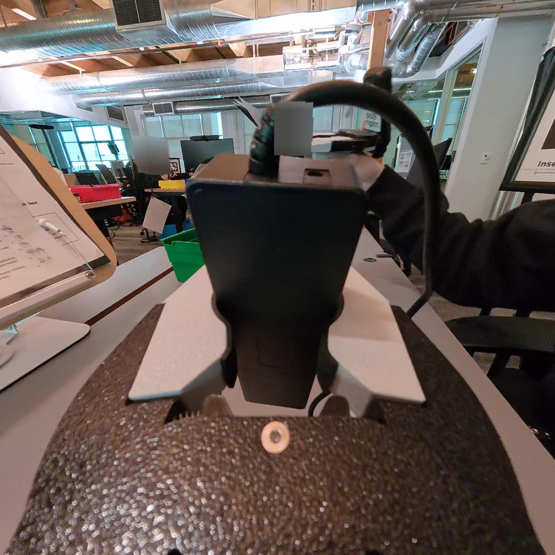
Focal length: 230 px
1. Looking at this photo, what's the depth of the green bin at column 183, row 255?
50 centimeters
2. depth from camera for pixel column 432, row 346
8 centimeters
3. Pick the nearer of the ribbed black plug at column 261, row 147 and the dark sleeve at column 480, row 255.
the ribbed black plug
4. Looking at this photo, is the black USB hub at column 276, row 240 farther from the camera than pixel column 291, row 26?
no
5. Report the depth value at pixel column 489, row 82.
286 centimeters
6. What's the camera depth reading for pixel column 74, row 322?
40 centimeters
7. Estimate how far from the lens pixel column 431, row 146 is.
7 centimeters
